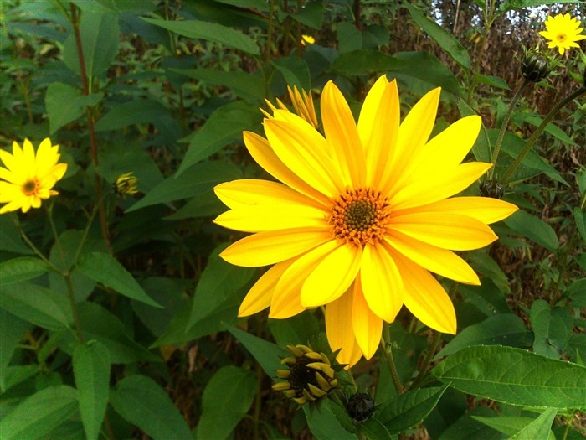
What's the distance from my viewpoint to the small yellow flower seen at (305, 375)? No need to be exact.
=> about 0.25 metres
The yellow petal seen at (469, 208) — depth? No need to be exact.
=> about 0.23 metres
closer one? the surface at (97, 375) / the flower center disc seen at (359, 216)
=> the flower center disc seen at (359, 216)
what is distance of the large yellow flower seen at (361, 216) to the camera
No need to be exact.
=> about 0.25 metres
Camera-to-surface at (370, 60) range? No need to be exact.
=> about 0.34 metres
How far from the camera would you say the surface at (562, 27) is? No need to be exact.
=> about 0.31 metres
distance camera the surface at (341, 209)
No need to be exact.
=> about 0.26 metres
